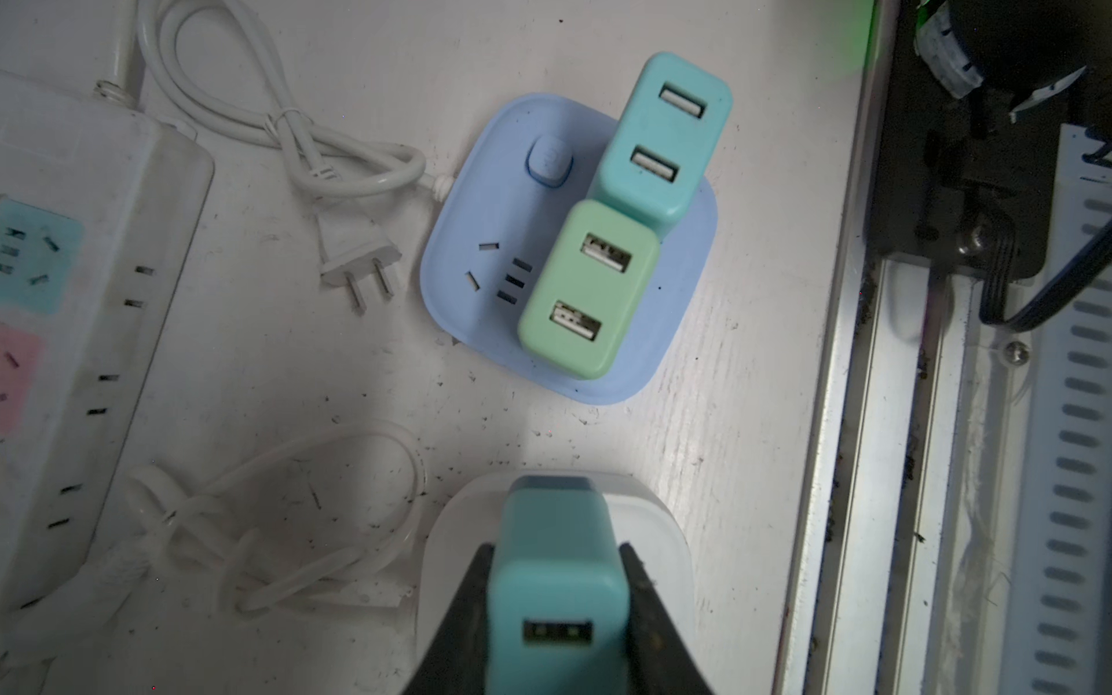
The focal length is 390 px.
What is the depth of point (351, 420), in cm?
17.0
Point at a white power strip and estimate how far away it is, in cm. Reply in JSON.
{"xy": [106, 179], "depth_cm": 14.7}
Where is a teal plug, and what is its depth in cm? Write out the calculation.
Pixel: (558, 589)
Edge pixels: (488, 585), (628, 586)
Size in the image = sqrt((628 - 488)^2 + (586 - 585)^2) = 140 px
Actual size: about 2.6 cm
Distance from the camera = focal length * actual size / size in the image = 390 * 2.6 / 140 = 7.2 cm
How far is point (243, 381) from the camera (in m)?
0.171
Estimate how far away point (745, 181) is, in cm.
17.8
